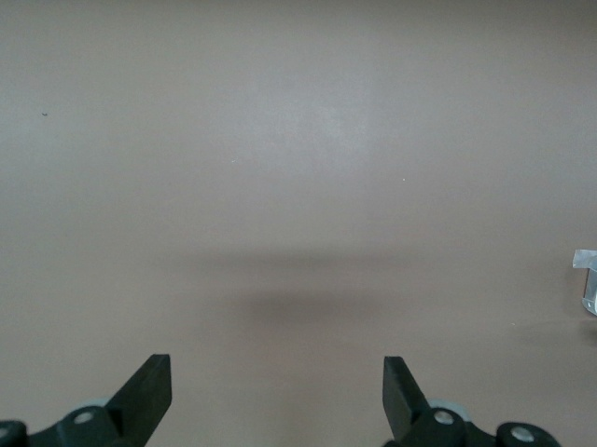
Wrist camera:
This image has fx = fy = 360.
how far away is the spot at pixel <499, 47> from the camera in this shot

The depth is 547 mm.

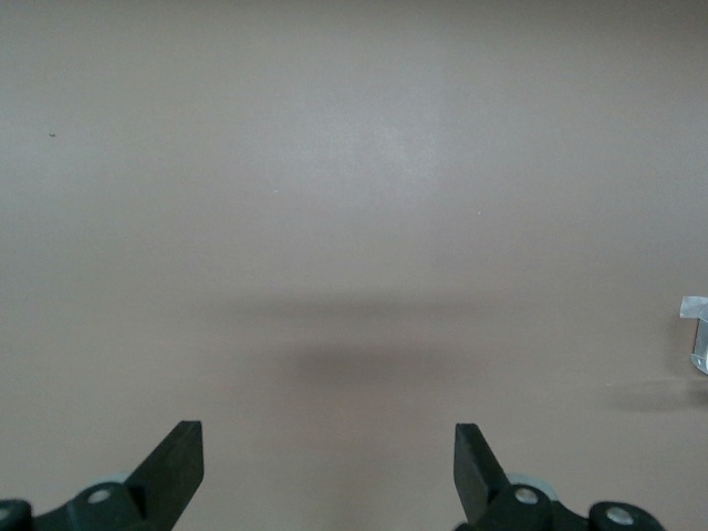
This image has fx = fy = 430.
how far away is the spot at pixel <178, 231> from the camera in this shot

The depth is 593 mm.

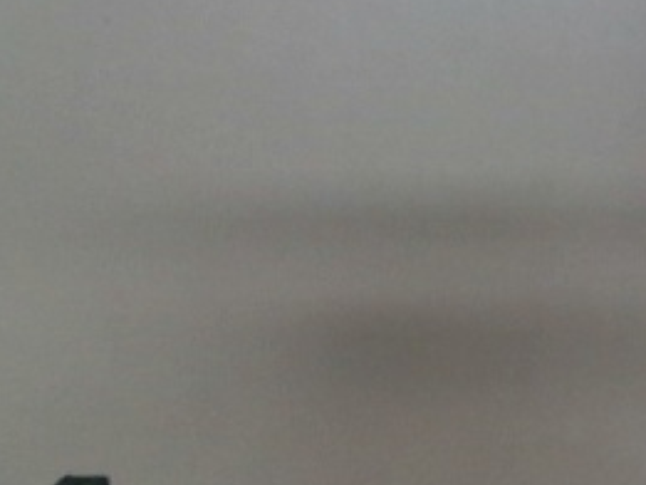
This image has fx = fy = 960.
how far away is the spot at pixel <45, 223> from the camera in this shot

The depth is 640 mm.

